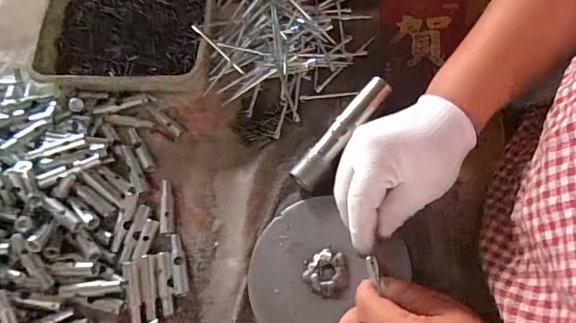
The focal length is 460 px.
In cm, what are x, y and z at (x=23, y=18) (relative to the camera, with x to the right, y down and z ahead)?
(-28.1, -15.6, 52.3)

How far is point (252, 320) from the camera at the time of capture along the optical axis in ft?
1.241

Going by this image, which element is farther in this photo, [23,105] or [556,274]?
[23,105]

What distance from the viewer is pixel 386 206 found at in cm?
31.8

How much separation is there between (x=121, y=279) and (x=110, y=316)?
0.031 meters

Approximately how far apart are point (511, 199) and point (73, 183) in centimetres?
37.4

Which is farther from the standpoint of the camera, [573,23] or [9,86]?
[9,86]

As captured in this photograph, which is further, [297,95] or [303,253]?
[297,95]

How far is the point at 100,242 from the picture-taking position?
1.390ft

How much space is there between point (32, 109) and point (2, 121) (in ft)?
0.091

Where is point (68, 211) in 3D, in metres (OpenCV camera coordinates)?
(-0.183, 0.041, 0.416)

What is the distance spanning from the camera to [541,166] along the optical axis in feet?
0.884

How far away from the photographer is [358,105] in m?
0.411

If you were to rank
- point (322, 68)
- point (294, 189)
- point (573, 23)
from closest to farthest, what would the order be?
point (573, 23) < point (294, 189) < point (322, 68)

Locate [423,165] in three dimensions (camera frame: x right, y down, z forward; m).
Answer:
(0.094, 0.003, 0.313)

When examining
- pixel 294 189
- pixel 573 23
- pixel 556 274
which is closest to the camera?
pixel 556 274

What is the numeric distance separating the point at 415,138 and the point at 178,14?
30.9 centimetres

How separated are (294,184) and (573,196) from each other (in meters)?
0.237

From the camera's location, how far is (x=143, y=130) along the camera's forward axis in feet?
1.548

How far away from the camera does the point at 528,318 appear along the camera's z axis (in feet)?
0.888

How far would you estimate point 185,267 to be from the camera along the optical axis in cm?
40.4

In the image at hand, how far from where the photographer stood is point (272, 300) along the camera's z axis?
14.77 inches

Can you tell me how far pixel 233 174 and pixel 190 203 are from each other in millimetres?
46
